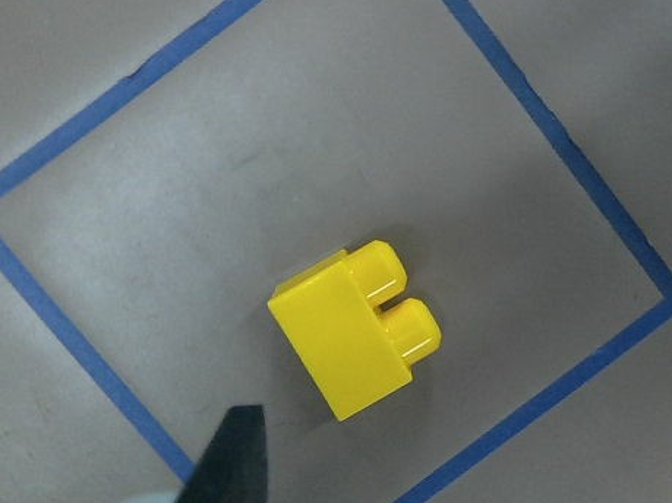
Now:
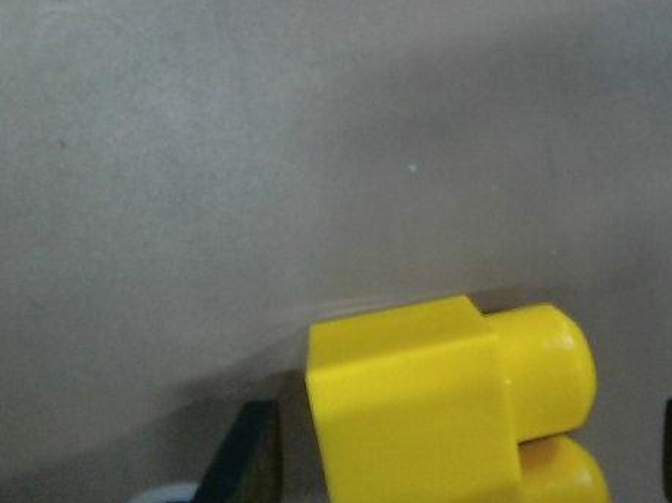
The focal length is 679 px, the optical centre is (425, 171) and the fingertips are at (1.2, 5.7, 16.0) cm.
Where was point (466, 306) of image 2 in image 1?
[342, 253]
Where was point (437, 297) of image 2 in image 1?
[330, 254]
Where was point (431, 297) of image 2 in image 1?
[327, 255]
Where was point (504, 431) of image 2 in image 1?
[360, 302]
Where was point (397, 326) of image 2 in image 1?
[309, 272]
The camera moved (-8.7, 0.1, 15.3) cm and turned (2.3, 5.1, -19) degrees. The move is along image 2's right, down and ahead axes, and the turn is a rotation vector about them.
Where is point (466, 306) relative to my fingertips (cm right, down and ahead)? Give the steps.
Match in image 1: (342, 253)
Lens distortion: small
Without the rotation = (342, 253) rotated by (-2.3, -5.1, 19) degrees = (253, 240)
Shift in x = 253 - 466 = -213 px
Pixels from centre = 253 - 425 = -172 px
Depth = (focal length · move right - pixels from centre · move ahead) / shift = (679 · (-8.7) - (-172) · 15.3) / (-213) = (-5907.3 - (-2631.6)) / (-213) = -3275.7 / (-213) = 15.4 cm
Right of the camera = (x - centre x) · depth / focal length = (466 - 425) · 15.4 / 679 = 0.9 cm
Down from the camera = (y - centre y) · depth / focal length = (306 - 171) · 15.4 / 679 = 3.1 cm
From the fingertips = (right, down, depth) - fingertips = (0.9, 3.1, 15.4) - (1.2, 5.7, 16.0) = (-0.3, -2.6, -0.6) cm
Between the fingers? no
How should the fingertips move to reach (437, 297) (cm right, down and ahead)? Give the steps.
Match in image 1: (330, 254)
Lens distortion: small
Without the rotation = (330, 254) rotated by (-2.3, -5.1, 19) degrees = (241, 237)
Shift in x = 241 - 437 = -196 px
Pixels from centre = 241 - 425 = -184 px
Depth = (focal length · move right - pixels from centre · move ahead) / shift = (679 · (-8.7) - (-184) · 15.3) / (-196) = (-5907.3 - (-2815.2)) / (-196) = -3092.1 / (-196) = 15.8 cm
Right of the camera = (x - centre x) · depth / focal length = (437 - 425) · 15.8 / 679 = 0.3 cm
Down from the camera = (y - centre y) · depth / focal length = (297 - 171) · 15.8 / 679 = 2.9 cm
From the fingertips = (right, down, depth) - fingertips = (0.3, 2.9, 15.8) - (1.2, 5.7, 16.0) = (-0.9, -2.8, -0.2) cm
Between the fingers? no
